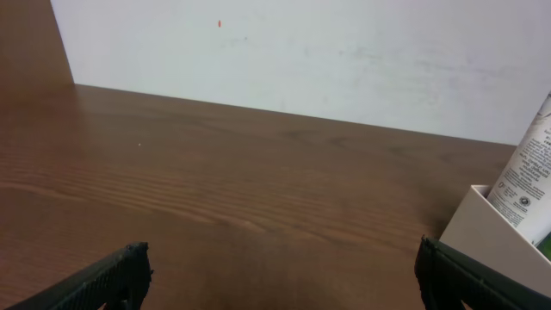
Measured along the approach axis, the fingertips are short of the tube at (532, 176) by 13 centimeters.
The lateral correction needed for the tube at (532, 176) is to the right.
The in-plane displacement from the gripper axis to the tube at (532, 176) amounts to 21 centimeters to the right and 4 centimeters down.
